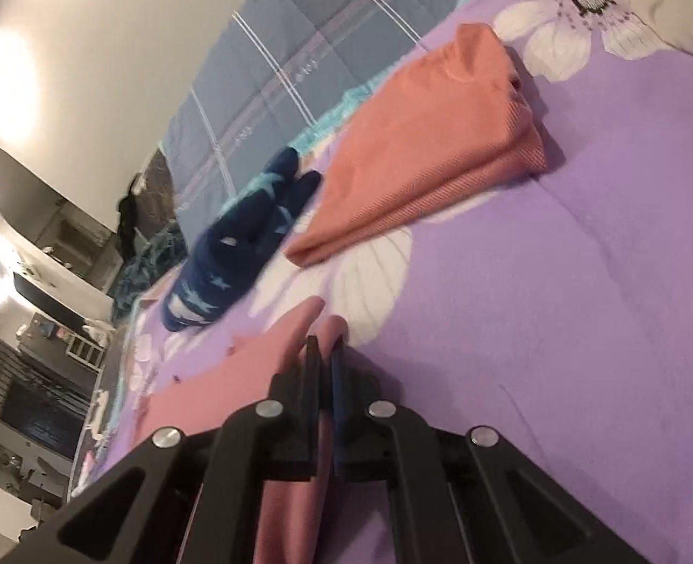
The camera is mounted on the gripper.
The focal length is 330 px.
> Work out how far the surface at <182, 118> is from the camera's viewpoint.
It's 0.946 m away.
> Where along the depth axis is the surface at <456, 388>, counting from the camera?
It's 0.106 m away.
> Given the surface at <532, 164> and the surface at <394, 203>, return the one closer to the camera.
The surface at <532, 164> sits closer.
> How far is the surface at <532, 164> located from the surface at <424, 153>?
Roughly 0.073 m in a straight line.
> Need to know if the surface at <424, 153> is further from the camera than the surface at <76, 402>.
No
